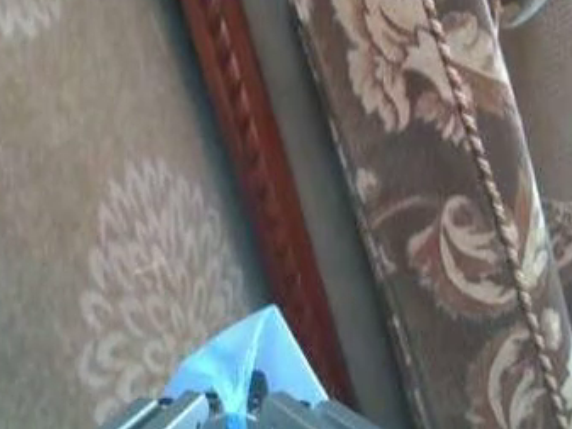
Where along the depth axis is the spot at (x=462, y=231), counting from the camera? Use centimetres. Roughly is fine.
74 cm

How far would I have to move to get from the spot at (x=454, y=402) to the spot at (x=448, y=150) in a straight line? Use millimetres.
262 mm

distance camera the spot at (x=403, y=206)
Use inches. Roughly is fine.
29 in

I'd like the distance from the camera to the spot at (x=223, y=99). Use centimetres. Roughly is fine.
82 cm

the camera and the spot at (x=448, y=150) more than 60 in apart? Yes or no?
no

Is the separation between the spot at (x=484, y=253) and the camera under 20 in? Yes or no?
no

